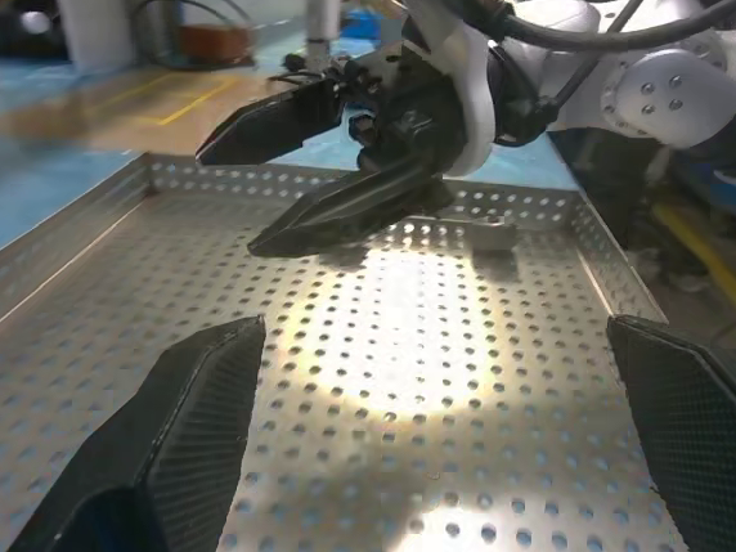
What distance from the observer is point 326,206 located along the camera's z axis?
0.192 m

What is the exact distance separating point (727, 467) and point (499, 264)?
0.325 meters

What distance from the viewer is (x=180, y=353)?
82 mm

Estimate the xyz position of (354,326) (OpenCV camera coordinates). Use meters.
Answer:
(-0.009, 0.032, 0.315)

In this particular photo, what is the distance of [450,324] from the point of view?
0.318 metres

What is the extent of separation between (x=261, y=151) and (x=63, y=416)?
0.535 feet

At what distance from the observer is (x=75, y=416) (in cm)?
24.8

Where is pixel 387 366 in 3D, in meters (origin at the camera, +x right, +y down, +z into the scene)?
(0.011, 0.052, 0.284)

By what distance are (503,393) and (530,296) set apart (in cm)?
10.3

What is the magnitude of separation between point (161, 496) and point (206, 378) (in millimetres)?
18

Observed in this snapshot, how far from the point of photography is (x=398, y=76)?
0.679ft

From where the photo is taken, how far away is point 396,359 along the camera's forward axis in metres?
0.289

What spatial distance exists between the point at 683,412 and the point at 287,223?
0.144 meters

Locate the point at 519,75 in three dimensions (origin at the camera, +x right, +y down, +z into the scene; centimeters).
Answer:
(6.9, -9.2, 23.0)

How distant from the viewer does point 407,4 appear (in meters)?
0.181

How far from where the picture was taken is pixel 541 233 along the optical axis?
42.9cm

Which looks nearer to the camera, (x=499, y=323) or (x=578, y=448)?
(x=578, y=448)

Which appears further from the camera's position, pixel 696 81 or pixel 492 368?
pixel 492 368

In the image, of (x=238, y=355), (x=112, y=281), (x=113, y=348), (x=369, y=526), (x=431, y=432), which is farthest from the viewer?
(x=112, y=281)

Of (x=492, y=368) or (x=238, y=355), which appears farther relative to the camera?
(x=492, y=368)

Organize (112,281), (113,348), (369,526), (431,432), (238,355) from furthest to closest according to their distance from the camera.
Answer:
(112,281) > (113,348) > (431,432) > (369,526) > (238,355)

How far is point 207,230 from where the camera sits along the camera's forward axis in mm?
415

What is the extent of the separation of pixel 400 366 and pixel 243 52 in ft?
3.021
